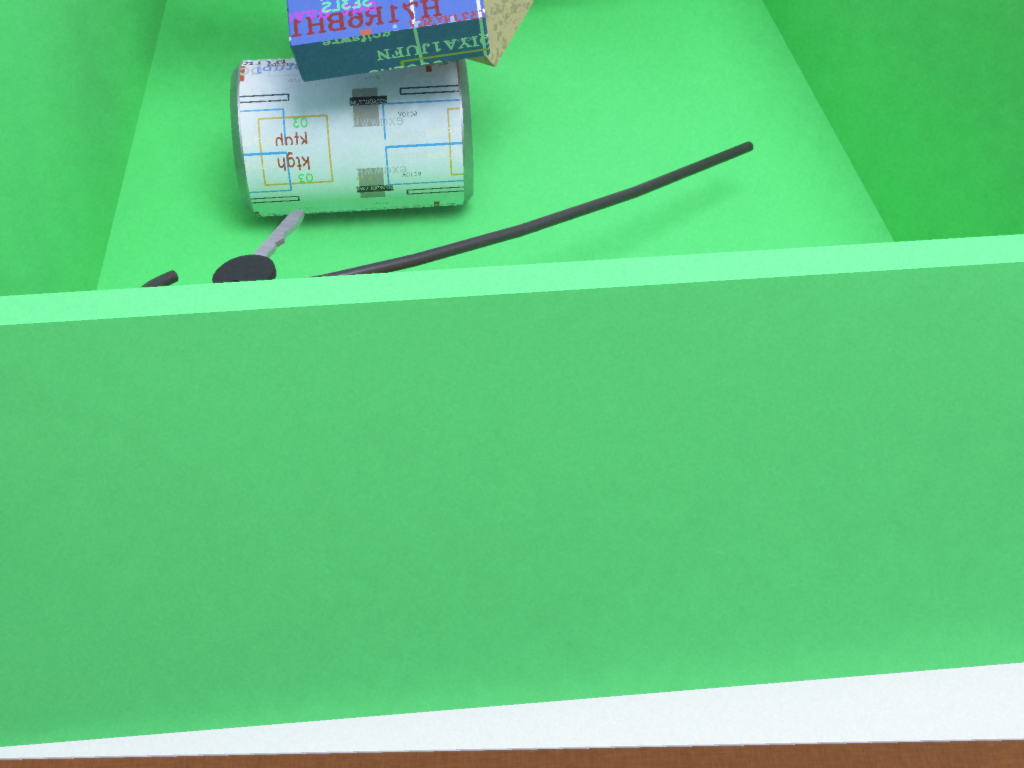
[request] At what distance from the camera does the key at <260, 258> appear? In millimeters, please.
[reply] 509
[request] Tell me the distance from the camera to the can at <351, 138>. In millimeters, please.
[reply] 602
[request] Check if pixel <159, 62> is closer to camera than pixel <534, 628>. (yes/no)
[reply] no
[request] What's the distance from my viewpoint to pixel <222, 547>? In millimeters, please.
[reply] 373
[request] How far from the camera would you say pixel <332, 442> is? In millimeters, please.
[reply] 351
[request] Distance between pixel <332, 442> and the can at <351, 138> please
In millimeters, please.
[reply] 283
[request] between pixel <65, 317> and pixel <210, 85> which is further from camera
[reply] pixel <210, 85>
